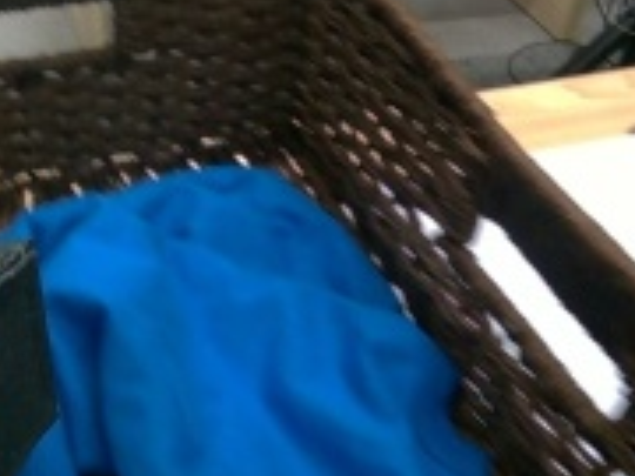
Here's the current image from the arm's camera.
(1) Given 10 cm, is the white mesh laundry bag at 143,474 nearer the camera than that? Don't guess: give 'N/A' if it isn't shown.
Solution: N/A
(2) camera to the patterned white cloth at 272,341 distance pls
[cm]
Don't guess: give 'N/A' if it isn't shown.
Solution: N/A
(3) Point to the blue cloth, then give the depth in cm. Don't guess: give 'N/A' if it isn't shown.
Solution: 255,414, 26.8 cm
